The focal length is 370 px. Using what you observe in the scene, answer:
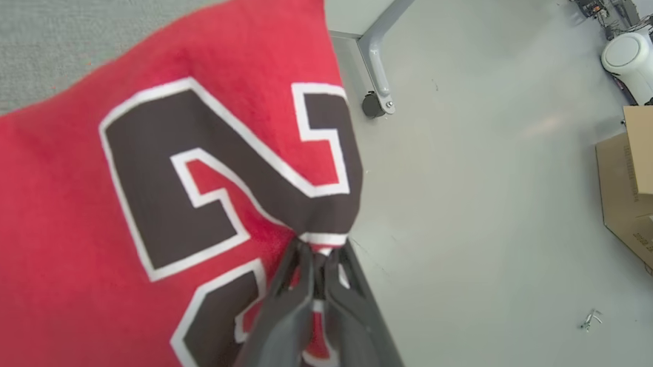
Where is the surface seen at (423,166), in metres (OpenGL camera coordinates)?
(0.233, 0.041, -0.902)

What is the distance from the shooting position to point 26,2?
0.217m

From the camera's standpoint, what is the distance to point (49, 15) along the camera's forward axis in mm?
221

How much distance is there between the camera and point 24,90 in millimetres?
195

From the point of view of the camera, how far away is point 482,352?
0.817 m

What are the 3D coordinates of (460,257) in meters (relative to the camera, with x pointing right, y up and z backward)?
(0.313, -0.174, -0.869)

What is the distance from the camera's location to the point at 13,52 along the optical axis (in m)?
0.200

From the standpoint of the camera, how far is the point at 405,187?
0.841 meters

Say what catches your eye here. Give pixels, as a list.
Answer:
- black numeral (233, 148)

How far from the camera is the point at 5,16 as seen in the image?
206 mm

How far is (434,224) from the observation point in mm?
852
